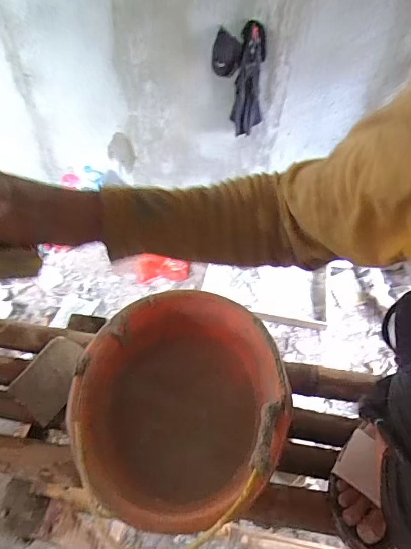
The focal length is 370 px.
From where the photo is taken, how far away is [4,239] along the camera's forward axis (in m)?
0.28

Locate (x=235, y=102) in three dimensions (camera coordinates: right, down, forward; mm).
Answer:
(205, -1173, 2552)

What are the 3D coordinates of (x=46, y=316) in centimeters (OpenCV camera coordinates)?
(-112.7, 29.5, 264.5)

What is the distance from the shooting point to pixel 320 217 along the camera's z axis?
0.959ft

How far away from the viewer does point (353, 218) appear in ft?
0.86

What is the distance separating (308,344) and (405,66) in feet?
6.04

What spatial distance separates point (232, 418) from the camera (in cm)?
52.7

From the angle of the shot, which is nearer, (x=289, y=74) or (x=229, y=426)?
(x=229, y=426)

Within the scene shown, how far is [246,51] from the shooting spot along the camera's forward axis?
2.31 m

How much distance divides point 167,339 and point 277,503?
0.28 metres

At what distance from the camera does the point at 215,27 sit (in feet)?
6.82

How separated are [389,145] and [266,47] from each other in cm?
252.7

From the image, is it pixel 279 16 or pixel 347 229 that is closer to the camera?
pixel 347 229

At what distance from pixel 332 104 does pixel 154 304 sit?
7.902ft

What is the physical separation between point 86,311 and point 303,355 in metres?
1.58

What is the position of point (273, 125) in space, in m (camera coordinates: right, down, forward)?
(0.482, -1.055, 2.653)

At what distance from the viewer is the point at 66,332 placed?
2.277ft

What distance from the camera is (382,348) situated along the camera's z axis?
2527 millimetres

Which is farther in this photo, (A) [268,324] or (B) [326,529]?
(A) [268,324]

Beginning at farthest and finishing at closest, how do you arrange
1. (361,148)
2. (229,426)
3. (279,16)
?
(279,16), (229,426), (361,148)

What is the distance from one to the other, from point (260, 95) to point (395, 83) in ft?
2.77

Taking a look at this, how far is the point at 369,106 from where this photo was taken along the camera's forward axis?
2.50m

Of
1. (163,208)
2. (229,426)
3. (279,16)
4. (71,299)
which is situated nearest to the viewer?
(163,208)
